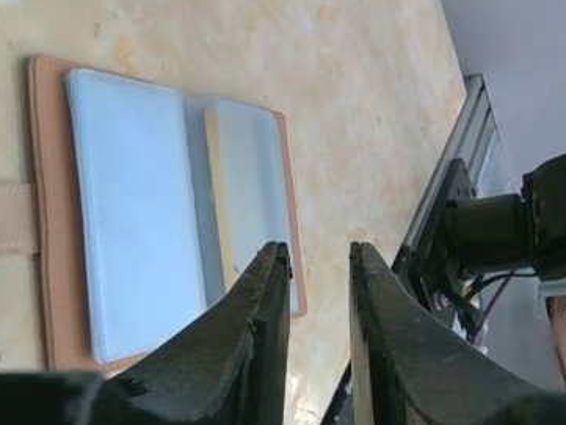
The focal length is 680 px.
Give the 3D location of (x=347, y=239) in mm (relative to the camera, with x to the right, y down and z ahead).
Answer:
(40, 16, 414)

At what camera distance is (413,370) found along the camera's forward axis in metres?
0.079

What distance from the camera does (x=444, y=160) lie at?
0.622 metres

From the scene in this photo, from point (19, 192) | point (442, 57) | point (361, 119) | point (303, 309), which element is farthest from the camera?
point (442, 57)

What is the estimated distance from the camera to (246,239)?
0.293m

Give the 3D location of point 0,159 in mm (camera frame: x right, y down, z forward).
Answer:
(-85, -16, 208)

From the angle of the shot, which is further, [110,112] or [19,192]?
[110,112]

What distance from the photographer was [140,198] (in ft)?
0.788

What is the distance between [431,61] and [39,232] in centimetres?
50.2

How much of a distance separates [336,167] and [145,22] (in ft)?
0.573

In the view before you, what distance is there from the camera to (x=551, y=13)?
2.433 ft

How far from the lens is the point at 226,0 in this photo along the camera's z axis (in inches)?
13.06

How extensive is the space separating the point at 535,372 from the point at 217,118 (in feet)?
2.158

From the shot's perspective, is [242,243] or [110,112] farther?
[242,243]

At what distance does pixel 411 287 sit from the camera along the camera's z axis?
49.4 cm

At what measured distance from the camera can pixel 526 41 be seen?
2.520 ft

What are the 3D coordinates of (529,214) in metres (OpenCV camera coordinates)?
(0.191, 0.001, 0.515)

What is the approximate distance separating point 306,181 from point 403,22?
263 millimetres

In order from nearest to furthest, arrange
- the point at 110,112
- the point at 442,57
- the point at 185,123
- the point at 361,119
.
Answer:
the point at 110,112
the point at 185,123
the point at 361,119
the point at 442,57

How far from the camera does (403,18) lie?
0.579 m

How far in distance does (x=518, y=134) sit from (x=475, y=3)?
17.4 centimetres

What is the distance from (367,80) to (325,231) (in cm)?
14.7

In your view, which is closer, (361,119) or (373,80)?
(361,119)
